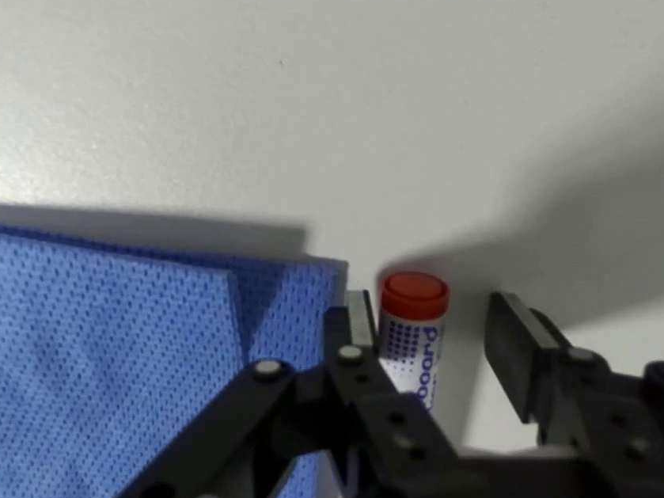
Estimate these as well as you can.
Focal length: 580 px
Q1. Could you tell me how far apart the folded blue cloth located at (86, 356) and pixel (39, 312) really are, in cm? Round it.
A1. 2

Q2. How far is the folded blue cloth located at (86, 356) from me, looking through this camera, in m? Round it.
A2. 0.20

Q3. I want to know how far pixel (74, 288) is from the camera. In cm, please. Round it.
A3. 18

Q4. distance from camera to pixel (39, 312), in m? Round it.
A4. 0.19

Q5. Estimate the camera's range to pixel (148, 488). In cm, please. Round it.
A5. 9

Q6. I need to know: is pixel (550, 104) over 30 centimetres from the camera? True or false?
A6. False.

